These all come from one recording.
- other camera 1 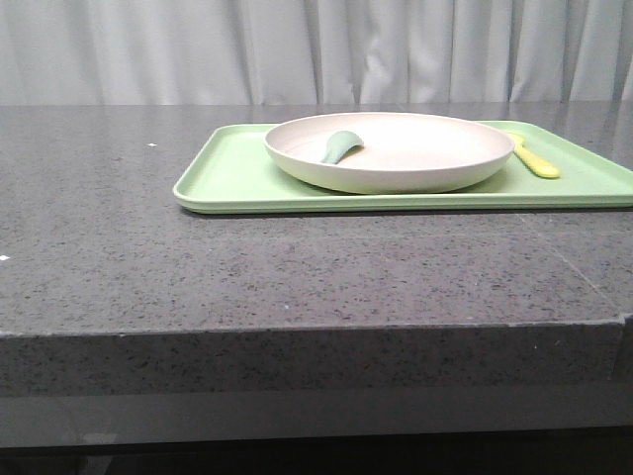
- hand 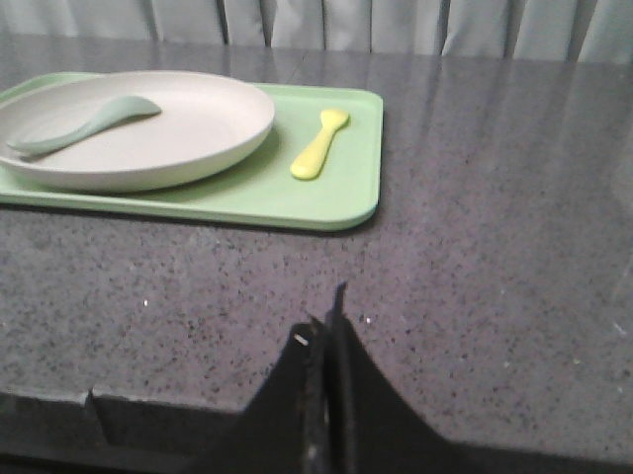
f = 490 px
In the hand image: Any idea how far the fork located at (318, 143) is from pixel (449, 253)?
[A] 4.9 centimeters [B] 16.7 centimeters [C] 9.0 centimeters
B
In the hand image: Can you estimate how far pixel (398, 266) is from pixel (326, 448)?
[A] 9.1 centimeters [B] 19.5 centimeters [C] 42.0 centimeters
B
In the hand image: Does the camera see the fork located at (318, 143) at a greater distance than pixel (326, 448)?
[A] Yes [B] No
A
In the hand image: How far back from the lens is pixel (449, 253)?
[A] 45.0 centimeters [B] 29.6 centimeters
B
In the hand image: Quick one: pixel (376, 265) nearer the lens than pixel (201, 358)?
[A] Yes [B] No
B
